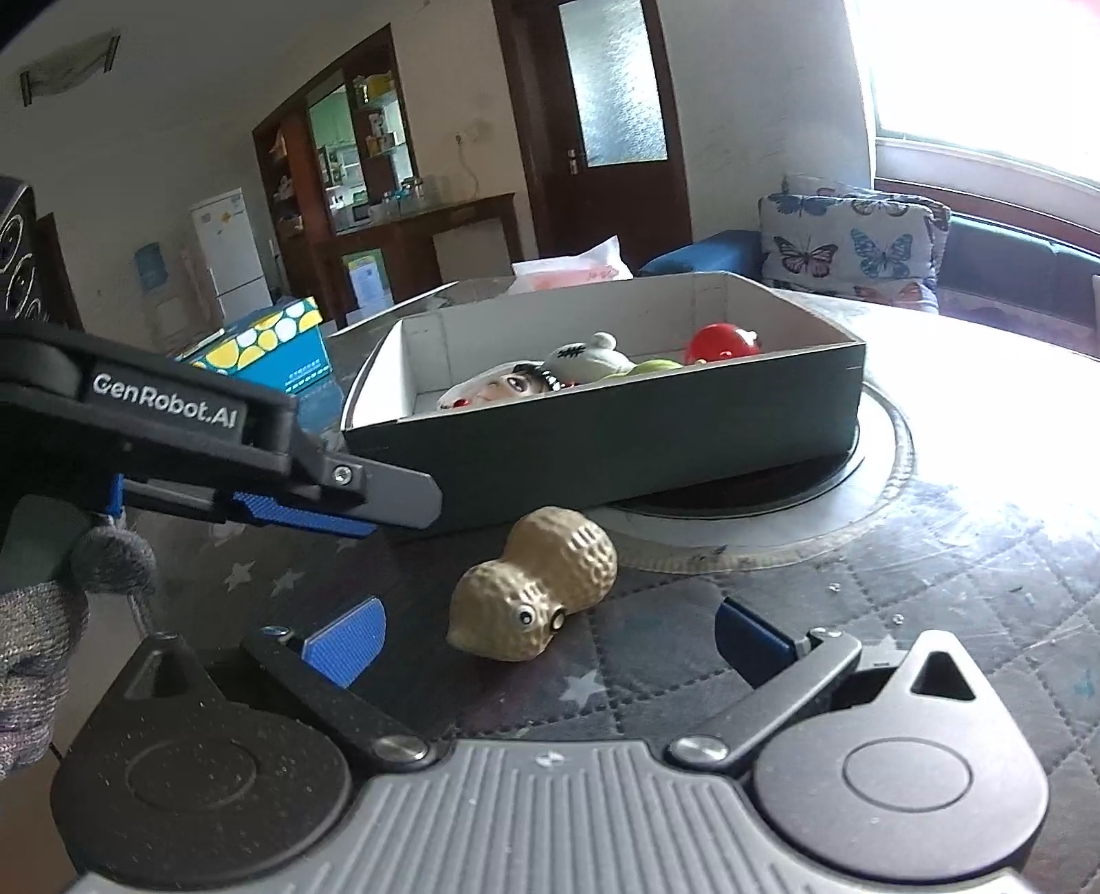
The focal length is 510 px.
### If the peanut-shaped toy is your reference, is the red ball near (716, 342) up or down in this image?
Up.

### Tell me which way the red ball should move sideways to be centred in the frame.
Left.

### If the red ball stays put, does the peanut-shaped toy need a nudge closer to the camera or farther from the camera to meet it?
Farther.

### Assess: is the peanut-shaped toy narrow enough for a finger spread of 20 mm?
Nope.

